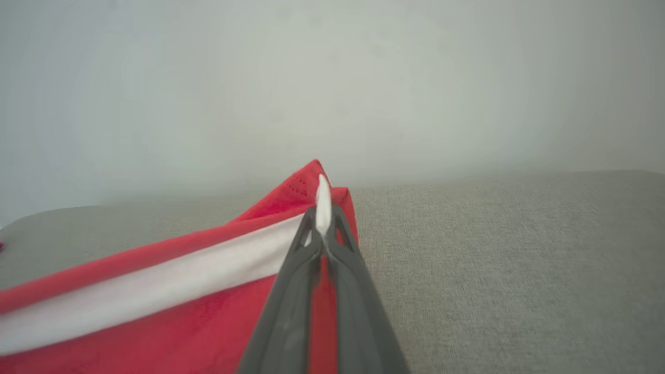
Point column 129, row 129 is less than 300 mm from camera, true? Return a boolean. False
Estimate the camera's range to point column 496, row 186. (Unit: mm) A rough figure will do. 305 mm
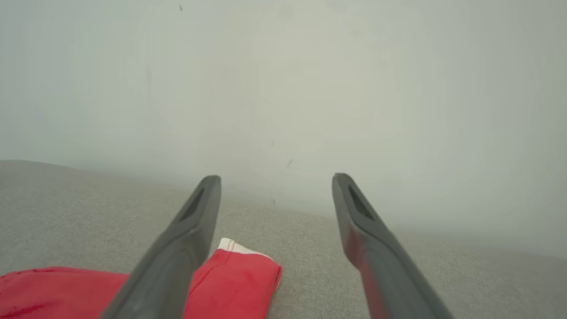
Point column 432, row 19 is less than 500 mm from camera, true? Return a boolean. True
Estimate the camera's range to point column 236, row 54. (Unit: mm) A rough figure will do. 431 mm
